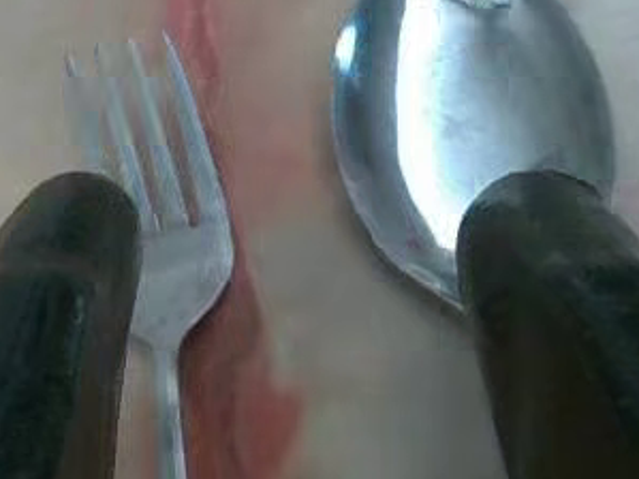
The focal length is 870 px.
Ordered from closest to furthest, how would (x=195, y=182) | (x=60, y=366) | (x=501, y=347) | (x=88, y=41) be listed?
1. (x=60, y=366)
2. (x=501, y=347)
3. (x=195, y=182)
4. (x=88, y=41)

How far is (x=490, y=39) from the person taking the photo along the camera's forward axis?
13.5 cm

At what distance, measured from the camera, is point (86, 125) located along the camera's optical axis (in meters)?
0.158

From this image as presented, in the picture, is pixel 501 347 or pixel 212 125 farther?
pixel 212 125

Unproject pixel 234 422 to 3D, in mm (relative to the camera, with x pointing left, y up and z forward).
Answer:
(13, -27, 130)

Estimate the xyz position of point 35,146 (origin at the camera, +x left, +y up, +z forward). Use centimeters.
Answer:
(5.5, 1.8, 15.9)

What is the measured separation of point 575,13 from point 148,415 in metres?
0.095

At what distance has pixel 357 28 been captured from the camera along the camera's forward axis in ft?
0.436

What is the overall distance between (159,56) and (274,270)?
0.052 meters

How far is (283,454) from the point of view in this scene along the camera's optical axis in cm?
12.7

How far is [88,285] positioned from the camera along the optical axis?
0.078 m

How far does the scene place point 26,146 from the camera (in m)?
0.160

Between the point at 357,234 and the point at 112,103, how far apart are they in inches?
2.21

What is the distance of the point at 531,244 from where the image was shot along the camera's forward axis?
3.49 inches

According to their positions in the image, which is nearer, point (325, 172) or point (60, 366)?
point (60, 366)

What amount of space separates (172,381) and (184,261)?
20 mm

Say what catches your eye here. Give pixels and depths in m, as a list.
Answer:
- spoon bowl (471, 97): 0.133 m
- fork (139, 127): 0.154 m

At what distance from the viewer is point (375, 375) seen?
127mm
